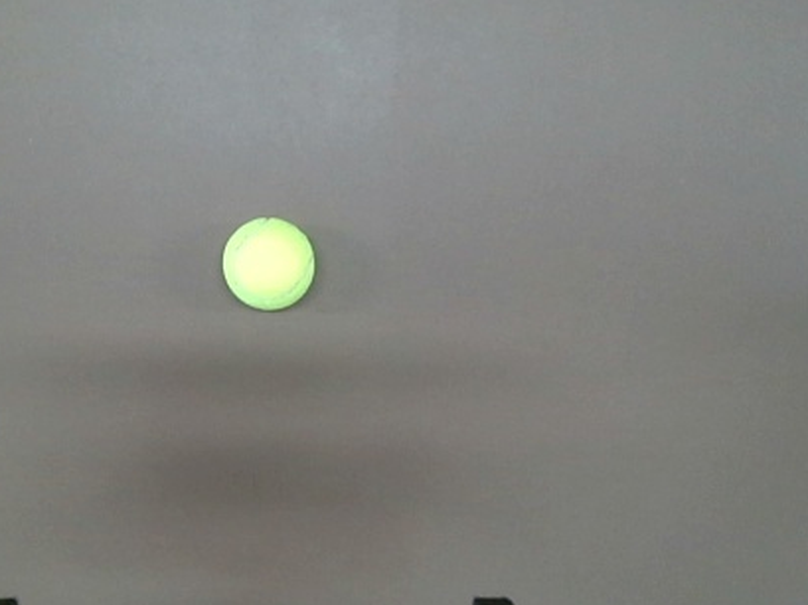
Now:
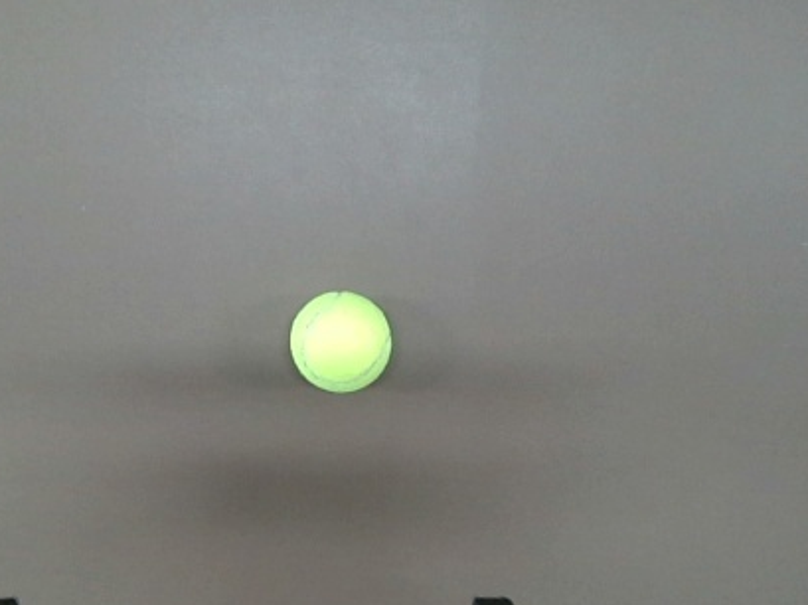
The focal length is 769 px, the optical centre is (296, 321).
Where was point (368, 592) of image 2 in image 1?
[294, 495]
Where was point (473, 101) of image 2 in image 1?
[390, 46]
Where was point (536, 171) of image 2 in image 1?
[446, 111]
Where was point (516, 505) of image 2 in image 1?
[427, 415]
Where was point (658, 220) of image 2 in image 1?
[554, 158]
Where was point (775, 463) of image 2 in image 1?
[652, 377]
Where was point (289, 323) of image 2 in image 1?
[221, 247]
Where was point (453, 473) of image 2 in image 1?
[371, 386]
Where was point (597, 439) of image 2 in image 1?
[499, 356]
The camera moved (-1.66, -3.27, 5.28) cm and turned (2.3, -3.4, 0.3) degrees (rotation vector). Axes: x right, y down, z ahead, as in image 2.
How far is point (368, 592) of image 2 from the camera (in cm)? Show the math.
In image 1: (294, 495)
Lens distortion: small
Without the rotation = (294, 495) rotated by (-2.3, 3.4, -0.3) degrees = (341, 528)
Parallax in y = 528 - 592 = -64 px
Pixels from centre = 528 - 321 = 207 px
Depth = (focal length · move down - pixels from centre · move ahead) / parallax = (769 · (-3.27) - 207 · 5.28) / (-64) = (-2514.63 - 1092.96) / (-64) = -3607.59 / (-64) = 56.4 cm
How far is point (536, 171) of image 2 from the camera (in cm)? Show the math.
In image 1: (446, 111)
Lens distortion: small
Without the rotation = (446, 111) rotated by (-2.3, 3.4, -0.3) degrees = (491, 140)
Parallax in x = 491 - 536 = -45 px
Pixels from centre = 491 - 296 = 195 px
Depth = (focal length · move right - pixels from centre · move ahead) / parallax = (769 · (-1.66) - 195 · 5.28) / (-45) = (-1276.54 - 1029.6) / (-45) = -2306.14 / (-45) = 51.2 cm
